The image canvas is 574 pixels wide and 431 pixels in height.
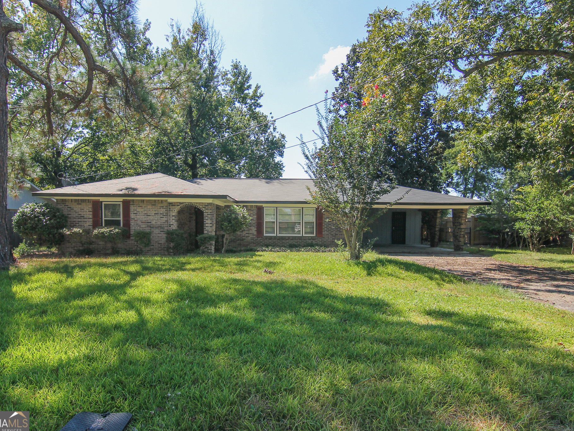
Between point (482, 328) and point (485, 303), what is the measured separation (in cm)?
177

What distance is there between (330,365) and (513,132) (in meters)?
10.0

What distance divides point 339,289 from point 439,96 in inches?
367

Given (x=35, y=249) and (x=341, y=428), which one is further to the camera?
(x=35, y=249)

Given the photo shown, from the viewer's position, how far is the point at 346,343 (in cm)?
331

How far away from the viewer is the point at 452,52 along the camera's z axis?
29.9 feet

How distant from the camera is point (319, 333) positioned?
143 inches

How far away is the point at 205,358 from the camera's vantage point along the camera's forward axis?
113 inches

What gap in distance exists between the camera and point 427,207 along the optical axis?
14.8m

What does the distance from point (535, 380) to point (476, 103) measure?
11088 mm

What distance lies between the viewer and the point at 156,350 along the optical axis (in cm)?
303

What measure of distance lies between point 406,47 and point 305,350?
394 inches

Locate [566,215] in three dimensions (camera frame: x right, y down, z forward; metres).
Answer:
(12.45, -0.02, 14.27)

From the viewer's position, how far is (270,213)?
1524cm

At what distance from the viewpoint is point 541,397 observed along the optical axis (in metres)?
2.47

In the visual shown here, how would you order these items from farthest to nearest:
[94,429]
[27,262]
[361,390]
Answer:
[27,262], [361,390], [94,429]

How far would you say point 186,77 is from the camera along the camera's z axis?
10036 millimetres

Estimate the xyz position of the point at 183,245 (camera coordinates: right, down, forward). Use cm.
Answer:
(-382, 113, 1188)

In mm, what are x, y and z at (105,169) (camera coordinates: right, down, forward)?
(-14837, -3715, 26231)

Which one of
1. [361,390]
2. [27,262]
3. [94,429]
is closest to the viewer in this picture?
[94,429]

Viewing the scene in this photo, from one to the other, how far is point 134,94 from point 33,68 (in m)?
4.02

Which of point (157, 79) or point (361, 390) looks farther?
point (157, 79)

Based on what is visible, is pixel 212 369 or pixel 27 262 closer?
pixel 212 369
